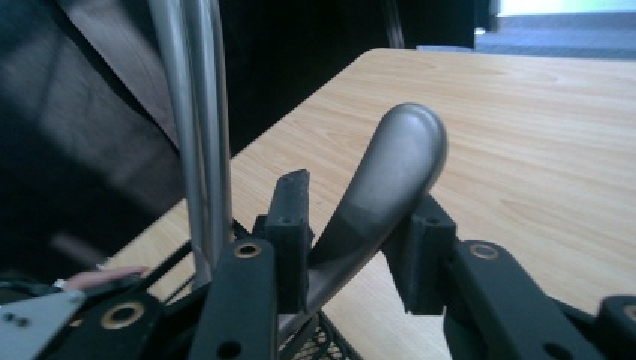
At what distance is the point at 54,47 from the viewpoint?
0.862 metres

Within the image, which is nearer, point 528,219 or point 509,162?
point 528,219

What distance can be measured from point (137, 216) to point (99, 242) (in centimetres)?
13.5

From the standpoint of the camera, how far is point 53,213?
967 millimetres

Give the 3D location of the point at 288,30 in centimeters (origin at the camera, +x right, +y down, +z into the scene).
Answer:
(-10.9, -56.3, 123.1)

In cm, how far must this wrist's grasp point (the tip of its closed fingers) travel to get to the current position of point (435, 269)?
4.3

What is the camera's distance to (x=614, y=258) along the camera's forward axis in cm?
20.1

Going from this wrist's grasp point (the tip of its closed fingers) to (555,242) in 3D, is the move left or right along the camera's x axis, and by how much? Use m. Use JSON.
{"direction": "right", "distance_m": 0.153}

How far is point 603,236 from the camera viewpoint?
0.212m

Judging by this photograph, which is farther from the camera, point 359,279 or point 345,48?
point 345,48

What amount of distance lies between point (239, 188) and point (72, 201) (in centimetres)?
87.4

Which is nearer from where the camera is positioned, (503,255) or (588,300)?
(503,255)

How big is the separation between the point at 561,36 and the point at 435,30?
62.7 cm

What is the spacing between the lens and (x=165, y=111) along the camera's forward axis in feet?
3.536

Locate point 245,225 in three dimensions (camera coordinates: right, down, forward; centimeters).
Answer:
(-7.8, 5.0, 35.2)

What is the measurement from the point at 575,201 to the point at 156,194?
1.183 metres

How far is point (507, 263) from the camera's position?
0.066m

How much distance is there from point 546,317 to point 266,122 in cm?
131.0

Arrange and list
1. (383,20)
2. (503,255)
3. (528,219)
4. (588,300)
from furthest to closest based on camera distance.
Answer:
(383,20)
(528,219)
(588,300)
(503,255)

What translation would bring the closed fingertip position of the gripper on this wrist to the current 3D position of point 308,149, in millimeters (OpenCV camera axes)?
(-20, -44, 298)

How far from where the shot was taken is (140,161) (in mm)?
1078

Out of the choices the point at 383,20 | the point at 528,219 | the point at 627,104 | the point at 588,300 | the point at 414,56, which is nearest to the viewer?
the point at 588,300

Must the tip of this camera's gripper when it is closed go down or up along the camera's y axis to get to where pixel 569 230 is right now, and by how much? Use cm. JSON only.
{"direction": "down", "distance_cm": 2.8}

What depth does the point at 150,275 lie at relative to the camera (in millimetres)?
255

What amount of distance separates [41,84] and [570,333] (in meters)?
1.163

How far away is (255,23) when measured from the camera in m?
1.142

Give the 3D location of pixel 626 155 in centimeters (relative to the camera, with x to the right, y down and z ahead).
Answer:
(23.5, -1.8, 24.7)
